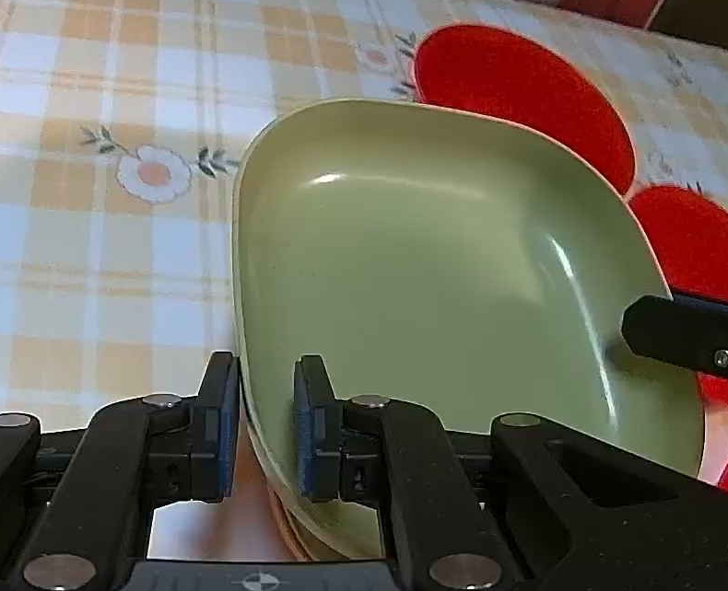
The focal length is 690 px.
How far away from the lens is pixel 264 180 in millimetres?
197

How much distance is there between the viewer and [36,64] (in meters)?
0.28

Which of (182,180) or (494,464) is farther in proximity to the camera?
(182,180)

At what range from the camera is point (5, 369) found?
20.8cm

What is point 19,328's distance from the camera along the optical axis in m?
0.22

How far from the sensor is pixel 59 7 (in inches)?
11.85

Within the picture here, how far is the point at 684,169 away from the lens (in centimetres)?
42.0

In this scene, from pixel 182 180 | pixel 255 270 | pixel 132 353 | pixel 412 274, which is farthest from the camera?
pixel 182 180

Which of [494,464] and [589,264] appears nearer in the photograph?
[494,464]

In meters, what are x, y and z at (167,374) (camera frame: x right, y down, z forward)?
(-0.067, 0.028, 0.230)

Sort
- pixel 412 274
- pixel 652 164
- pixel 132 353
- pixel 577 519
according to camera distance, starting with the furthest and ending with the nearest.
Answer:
pixel 652 164 > pixel 132 353 > pixel 412 274 > pixel 577 519

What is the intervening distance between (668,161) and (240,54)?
28.1 cm

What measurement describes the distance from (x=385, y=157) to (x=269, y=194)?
0.145ft

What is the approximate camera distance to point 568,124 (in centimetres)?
33.9

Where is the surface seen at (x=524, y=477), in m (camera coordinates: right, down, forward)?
(0.021, 0.023, 0.085)

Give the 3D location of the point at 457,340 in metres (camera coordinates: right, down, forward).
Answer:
(0.028, 0.013, 0.202)

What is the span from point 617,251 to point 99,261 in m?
0.18

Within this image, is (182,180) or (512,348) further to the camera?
(182,180)

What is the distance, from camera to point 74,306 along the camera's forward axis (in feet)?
0.75

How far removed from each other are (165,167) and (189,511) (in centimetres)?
14.3

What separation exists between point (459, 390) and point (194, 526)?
0.09m

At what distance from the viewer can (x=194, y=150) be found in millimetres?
284

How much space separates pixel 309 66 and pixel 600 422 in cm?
23.3
